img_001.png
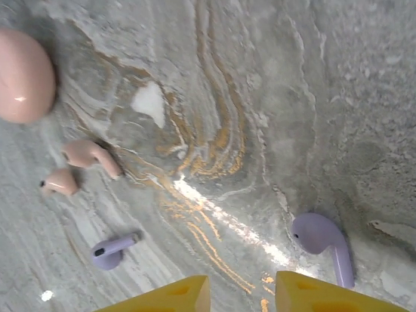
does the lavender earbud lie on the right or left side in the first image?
left
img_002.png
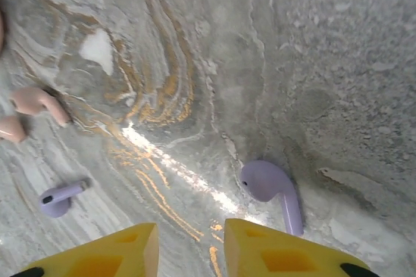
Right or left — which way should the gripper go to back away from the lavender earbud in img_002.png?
right
